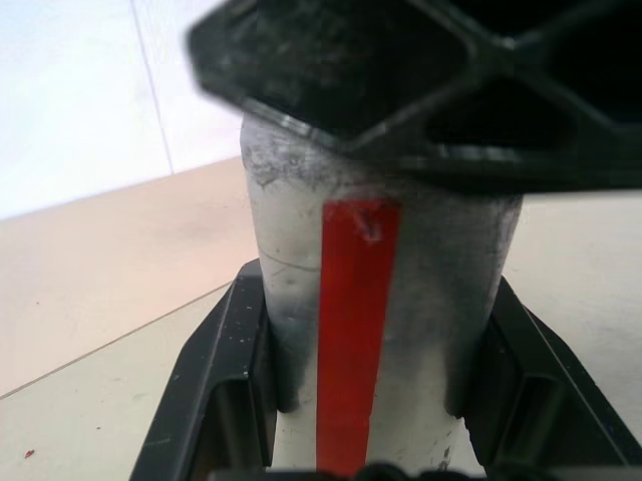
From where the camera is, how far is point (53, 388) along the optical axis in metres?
0.233

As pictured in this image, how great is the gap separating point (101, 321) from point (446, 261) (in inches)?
12.00

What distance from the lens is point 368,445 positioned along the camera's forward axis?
2.82 inches

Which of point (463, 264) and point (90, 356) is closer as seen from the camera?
point (463, 264)

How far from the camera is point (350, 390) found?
65 mm

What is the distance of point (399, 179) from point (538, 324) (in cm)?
3.9

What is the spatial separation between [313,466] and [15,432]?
0.210 m

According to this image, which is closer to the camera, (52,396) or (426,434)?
(426,434)

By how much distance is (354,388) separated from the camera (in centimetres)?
6.5

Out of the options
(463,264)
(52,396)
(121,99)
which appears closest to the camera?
(463,264)

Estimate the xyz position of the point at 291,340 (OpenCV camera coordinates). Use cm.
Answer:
(-0.5, 1.6, 6.6)

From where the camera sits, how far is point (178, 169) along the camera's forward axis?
685mm

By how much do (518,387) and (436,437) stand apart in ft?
0.073

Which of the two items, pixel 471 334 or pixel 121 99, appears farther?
pixel 121 99

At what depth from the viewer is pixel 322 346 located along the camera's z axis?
0.062 m

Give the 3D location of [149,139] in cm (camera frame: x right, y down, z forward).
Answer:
(-27.8, -16.7, 64.1)

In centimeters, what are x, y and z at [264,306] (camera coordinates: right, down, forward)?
(-1.0, 1.2, 7.2)

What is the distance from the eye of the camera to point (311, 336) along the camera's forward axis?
0.064 metres

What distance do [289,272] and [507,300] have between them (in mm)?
42

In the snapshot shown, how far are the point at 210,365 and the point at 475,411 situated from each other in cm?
4.9

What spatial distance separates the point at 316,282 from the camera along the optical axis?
0.194 feet

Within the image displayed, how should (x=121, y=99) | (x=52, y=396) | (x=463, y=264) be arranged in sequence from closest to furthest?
(x=463, y=264), (x=52, y=396), (x=121, y=99)

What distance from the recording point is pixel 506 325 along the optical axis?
0.068 meters
